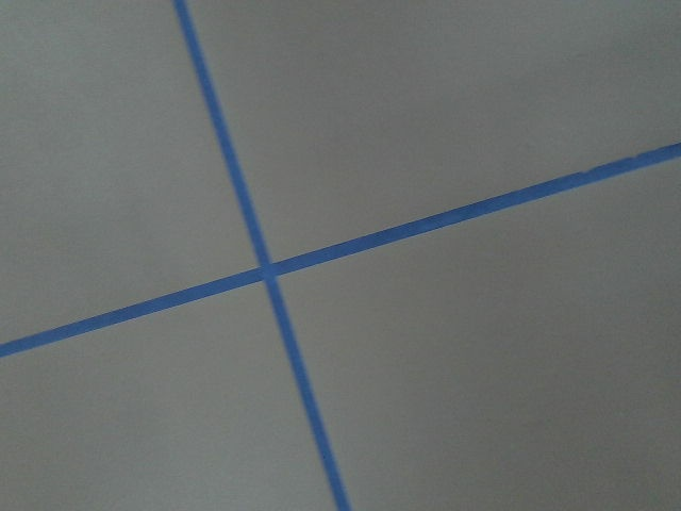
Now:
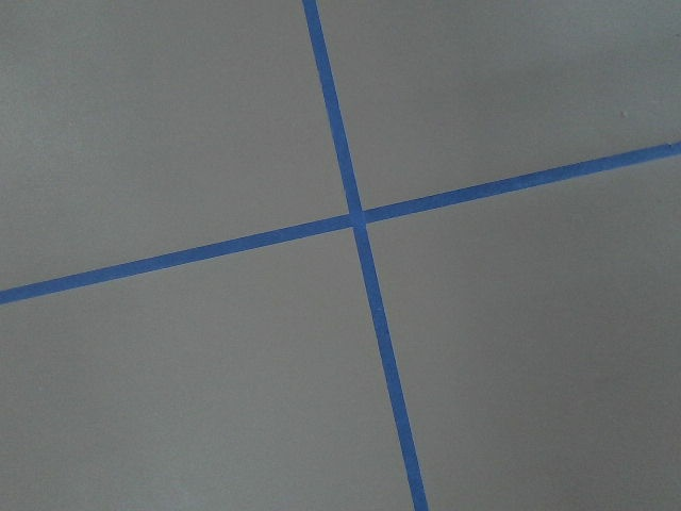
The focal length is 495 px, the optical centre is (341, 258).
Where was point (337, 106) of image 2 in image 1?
[240, 161]
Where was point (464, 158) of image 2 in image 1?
[369, 203]
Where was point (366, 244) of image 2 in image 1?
[277, 297]
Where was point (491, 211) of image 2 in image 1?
[399, 255]
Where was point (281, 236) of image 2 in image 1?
[194, 294]
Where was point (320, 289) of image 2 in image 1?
[236, 344]
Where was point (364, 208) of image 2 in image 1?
[274, 260]
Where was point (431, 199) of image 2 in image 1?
[339, 247]
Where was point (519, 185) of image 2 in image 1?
[427, 227]
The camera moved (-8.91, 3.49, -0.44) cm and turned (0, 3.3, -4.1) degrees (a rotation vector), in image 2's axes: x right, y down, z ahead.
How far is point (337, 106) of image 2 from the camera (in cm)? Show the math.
Match in image 1: (240, 161)
Lens distortion: small
Without the rotation = (240, 161) rotated by (0, -3.3, 4.1) degrees = (217, 152)
Parallax in x = 217 - 337 = -120 px
Pixels from centre = 217 - 341 = -124 px
Depth = (focal length * move right - pixels from centre * move ahead) / parallax = (495 * (-8.91) - (-124) * (-0.44)) / (-120) = (-4410.45 - 54.56) / (-120) = -4465.01 / (-120) = 37.2 cm
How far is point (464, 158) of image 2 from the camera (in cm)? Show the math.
Match in image 1: (369, 203)
Lens distortion: small
Without the rotation = (369, 203) rotated by (0, -3.3, 4.1) degrees = (344, 204)
Parallax in x = 344 - 464 = -120 px
Pixels from centre = 344 - 341 = 3 px
Depth = (focal length * move right - pixels from centre * move ahead) / parallax = (495 * (-8.91) - 3 * (-0.44)) / (-120) = (-4410.45 - (-1.32)) / (-120) = -4409.13 / (-120) = 36.7 cm
